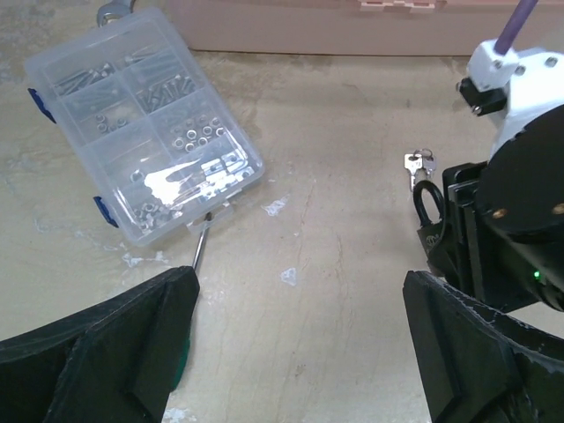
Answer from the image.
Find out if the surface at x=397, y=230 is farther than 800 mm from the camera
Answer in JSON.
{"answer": false}
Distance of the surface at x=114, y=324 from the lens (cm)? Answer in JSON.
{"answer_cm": 9.2}
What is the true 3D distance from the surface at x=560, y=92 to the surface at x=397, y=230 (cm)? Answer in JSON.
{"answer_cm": 21.7}
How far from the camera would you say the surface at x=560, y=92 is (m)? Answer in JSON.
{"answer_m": 0.182}
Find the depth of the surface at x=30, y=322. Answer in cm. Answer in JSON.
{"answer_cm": 35.1}
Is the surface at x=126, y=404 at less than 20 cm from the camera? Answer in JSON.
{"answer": true}
